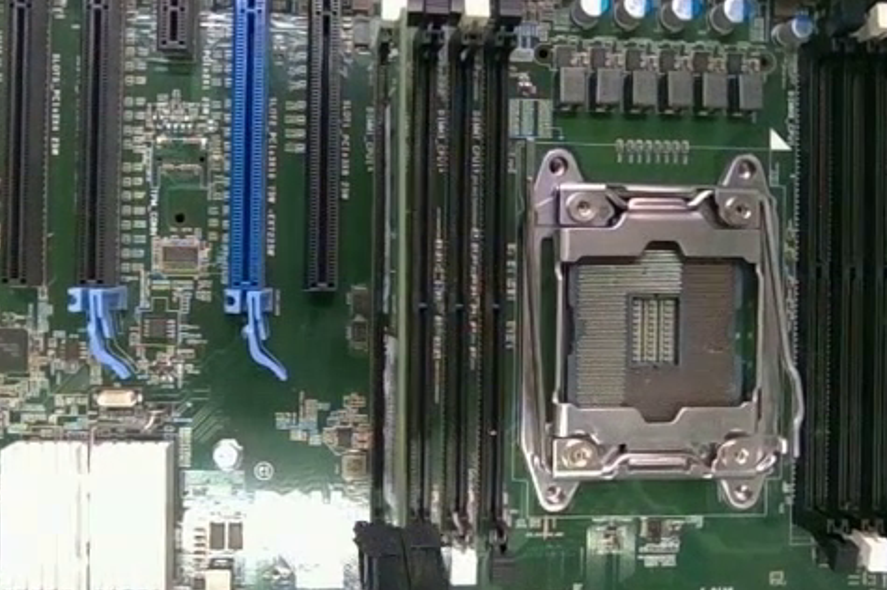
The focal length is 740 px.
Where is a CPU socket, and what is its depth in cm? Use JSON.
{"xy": [658, 372], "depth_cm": 21.0}
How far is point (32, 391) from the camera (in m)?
0.204
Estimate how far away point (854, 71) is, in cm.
21.1
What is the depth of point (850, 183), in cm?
21.2
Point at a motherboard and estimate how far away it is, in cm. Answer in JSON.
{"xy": [471, 180], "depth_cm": 20.9}
